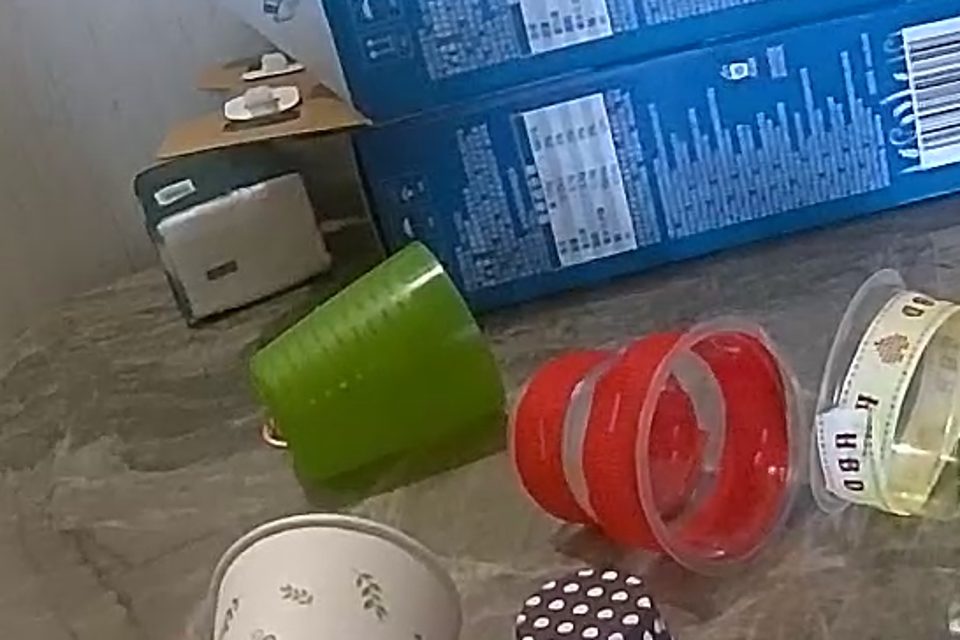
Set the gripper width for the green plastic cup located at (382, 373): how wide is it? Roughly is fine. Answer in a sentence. The estimated width of the green plastic cup located at (382, 373) is 86 millimeters.
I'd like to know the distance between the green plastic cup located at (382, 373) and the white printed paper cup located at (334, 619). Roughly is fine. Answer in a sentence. The distance of the green plastic cup located at (382, 373) from the white printed paper cup located at (334, 619) is about 184 millimeters.
